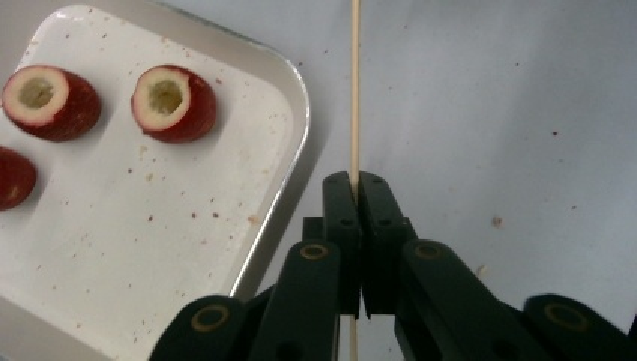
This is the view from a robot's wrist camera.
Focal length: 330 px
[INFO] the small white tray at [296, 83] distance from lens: 124 millimetres.
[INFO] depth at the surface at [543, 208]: 129 millimetres.
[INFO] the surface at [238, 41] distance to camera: 127 millimetres.
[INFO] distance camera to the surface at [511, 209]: 130 millimetres.
